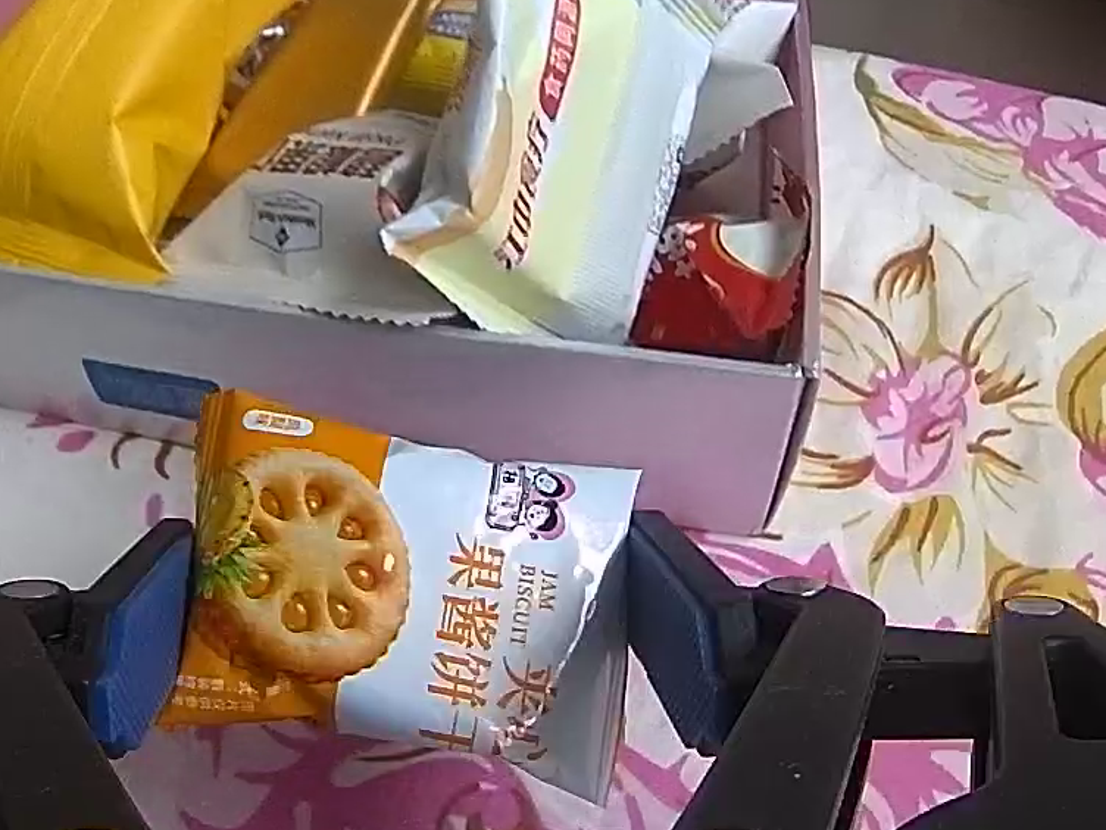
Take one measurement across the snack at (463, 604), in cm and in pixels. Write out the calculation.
Actual size ≈ 5.1 cm
Edge pixels: (198, 558), (622, 633)
Size in the image = √((622 − 198)² + (633 − 558)²) = 431 px
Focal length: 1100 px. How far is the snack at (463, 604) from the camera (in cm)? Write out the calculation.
Distance = focal length × actual size / size in the image = 1100 × 5.1 / 431 = 13.0 cm
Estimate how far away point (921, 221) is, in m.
0.272
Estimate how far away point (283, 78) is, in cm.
25.2
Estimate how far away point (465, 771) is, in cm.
17.0
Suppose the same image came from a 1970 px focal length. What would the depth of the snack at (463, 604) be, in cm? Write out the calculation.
Distance = focal length × actual size / size in the image = 1970 × 5.1 / 431 = 23.3 cm
